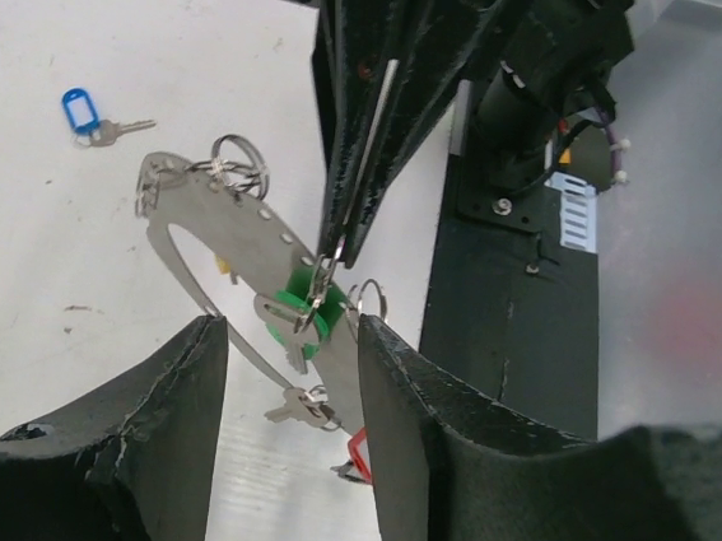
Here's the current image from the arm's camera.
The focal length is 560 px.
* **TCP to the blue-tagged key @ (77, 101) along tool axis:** 0.303 metres
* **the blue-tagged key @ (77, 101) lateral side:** Left
